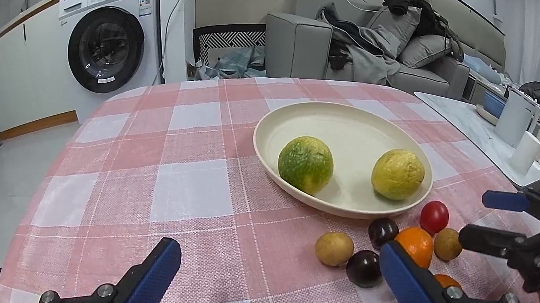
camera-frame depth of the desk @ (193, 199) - 197 millimetres
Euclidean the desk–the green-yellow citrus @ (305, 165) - 100 millimetres
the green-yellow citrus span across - 46 millimetres
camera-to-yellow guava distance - 186 millimetres
